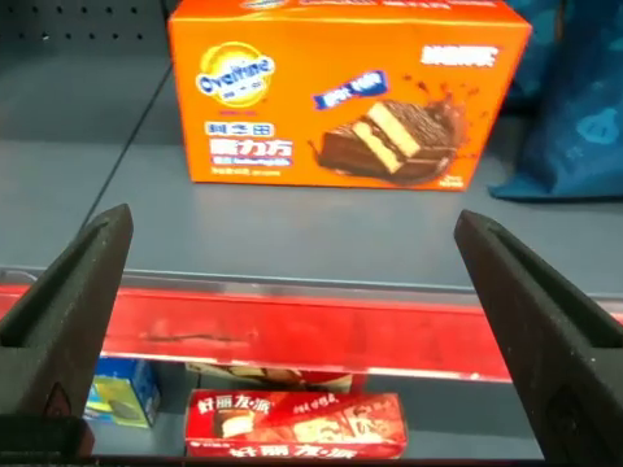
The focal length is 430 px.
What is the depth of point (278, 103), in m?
0.239
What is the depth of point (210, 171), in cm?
27.3
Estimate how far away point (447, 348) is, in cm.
21.9
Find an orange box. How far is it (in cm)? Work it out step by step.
Position in the image: (347, 90)
Edge pixels: (178, 95), (504, 95)
Apparent span = 504 − 178 = 326 px
Physical span ≈ 17.8 cm
Distance = focal length × physical span / apparent span = 430 × 17.8 / 326 = 23.5 cm
